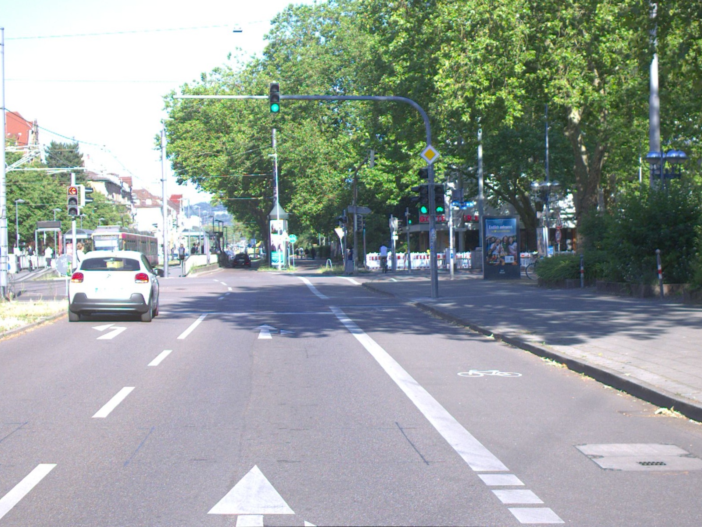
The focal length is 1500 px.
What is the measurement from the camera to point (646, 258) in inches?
1428

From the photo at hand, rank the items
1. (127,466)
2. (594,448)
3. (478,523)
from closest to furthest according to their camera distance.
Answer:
(478,523) < (127,466) < (594,448)

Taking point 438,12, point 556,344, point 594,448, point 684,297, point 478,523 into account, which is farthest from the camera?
point 438,12

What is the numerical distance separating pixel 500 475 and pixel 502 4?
43.0 m

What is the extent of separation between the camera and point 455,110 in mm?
55227

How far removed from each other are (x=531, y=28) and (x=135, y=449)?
143ft

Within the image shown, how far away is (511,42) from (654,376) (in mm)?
35732

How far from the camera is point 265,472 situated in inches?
430

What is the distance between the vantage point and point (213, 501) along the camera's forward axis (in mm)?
9729

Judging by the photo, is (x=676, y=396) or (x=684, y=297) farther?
(x=684, y=297)

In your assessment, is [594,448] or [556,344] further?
[556,344]

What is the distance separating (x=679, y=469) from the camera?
11297 mm

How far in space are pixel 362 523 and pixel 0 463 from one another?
3.67 metres

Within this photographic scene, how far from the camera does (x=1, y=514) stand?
9.09 metres

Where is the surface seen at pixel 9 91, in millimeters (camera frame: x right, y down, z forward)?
(-9337, -4677, 41145)

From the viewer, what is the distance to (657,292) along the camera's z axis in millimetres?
35178

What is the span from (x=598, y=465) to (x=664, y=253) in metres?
25.4

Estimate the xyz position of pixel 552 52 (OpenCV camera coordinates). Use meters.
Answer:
(7.45, -7.75, 55.67)

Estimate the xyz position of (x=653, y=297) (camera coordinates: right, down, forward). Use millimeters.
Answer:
(7128, 793, 35367)

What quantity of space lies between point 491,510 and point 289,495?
4.57 ft

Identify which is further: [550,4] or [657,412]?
[550,4]

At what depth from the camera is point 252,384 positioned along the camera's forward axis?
59.1 ft

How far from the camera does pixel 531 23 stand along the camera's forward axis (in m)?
57.6
